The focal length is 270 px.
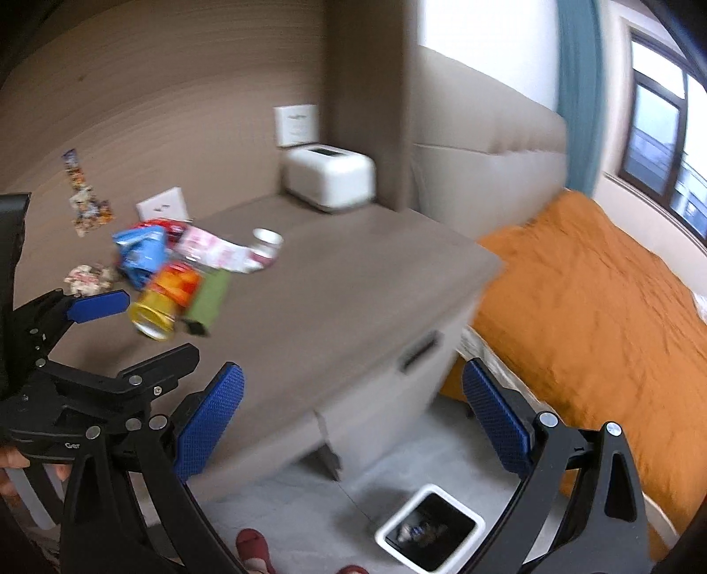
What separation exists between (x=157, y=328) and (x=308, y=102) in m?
0.499

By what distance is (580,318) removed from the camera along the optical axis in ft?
2.009

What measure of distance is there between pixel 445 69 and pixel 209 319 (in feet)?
2.285

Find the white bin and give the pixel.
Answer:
(430, 532)

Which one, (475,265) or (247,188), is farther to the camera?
(247,188)

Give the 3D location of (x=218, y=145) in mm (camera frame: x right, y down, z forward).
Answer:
(-247, -269, 406)

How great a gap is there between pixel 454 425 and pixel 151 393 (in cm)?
107.3

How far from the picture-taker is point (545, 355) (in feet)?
1.792

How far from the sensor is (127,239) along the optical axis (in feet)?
0.898

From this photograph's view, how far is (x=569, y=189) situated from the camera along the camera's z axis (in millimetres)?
1318

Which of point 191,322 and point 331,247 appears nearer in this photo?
point 191,322

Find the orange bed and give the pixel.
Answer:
(596, 310)

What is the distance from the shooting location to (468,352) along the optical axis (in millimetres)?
689

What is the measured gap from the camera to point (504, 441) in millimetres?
70

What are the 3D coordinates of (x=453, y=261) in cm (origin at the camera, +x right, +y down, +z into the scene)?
(14.2, -4.1, 36.0)

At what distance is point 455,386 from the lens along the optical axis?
0.814 m

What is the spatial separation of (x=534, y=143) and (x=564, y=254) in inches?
19.24

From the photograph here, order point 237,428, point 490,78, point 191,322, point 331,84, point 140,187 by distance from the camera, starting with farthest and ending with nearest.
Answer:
point 490,78 > point 331,84 > point 140,187 > point 191,322 > point 237,428

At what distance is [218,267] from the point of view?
0.342 m
